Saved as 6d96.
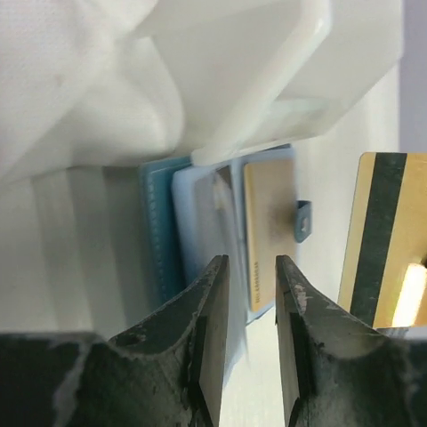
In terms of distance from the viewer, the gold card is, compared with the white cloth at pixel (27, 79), farther.
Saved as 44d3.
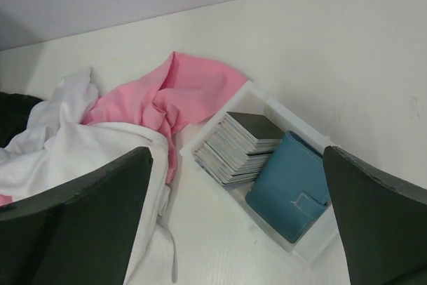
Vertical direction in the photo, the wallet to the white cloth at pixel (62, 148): up.
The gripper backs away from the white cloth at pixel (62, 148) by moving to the right.
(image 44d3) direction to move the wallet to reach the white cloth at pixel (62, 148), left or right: left
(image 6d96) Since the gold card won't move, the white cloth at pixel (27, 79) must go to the right in the image to meet it.
